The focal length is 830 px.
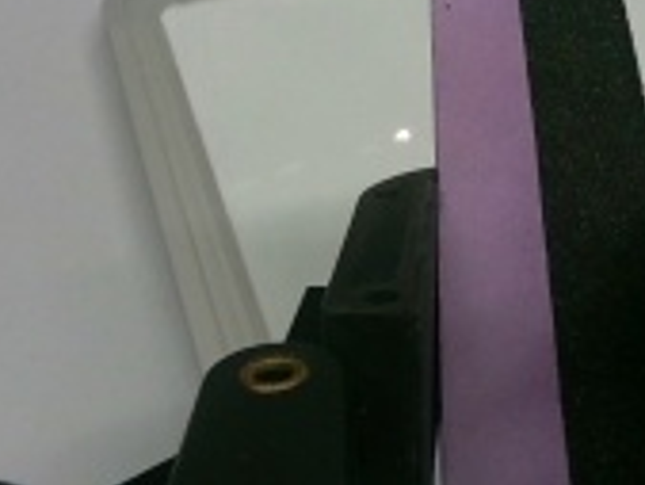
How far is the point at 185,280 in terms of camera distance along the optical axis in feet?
0.707

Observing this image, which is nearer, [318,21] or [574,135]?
[574,135]

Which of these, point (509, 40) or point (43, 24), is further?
point (43, 24)

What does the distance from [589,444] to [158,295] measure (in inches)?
6.24

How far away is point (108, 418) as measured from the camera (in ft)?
0.657

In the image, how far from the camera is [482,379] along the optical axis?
3.18 inches

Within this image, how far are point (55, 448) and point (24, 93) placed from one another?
0.119 m

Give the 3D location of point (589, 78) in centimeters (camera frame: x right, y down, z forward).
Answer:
(3.2, -2.0, 9.7)

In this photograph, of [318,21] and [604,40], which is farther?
[318,21]

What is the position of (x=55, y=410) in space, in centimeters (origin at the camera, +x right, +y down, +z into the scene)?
(-5.9, 3.8, 20.2)

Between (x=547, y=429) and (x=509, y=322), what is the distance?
12mm

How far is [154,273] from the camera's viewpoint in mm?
223

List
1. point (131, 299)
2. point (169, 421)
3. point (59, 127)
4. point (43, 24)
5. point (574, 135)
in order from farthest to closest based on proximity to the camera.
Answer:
1. point (43, 24)
2. point (59, 127)
3. point (131, 299)
4. point (169, 421)
5. point (574, 135)

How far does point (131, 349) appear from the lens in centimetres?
21.1

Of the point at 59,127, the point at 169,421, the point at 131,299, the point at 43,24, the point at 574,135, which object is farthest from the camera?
the point at 43,24

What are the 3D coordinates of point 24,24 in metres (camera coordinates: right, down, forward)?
(-0.095, -0.071, 0.288)

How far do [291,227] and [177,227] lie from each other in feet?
0.096

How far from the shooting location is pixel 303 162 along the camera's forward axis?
0.239m

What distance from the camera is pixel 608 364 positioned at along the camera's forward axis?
7.9 centimetres

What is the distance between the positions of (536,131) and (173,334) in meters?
0.137

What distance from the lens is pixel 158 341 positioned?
0.212m

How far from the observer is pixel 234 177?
23.6cm
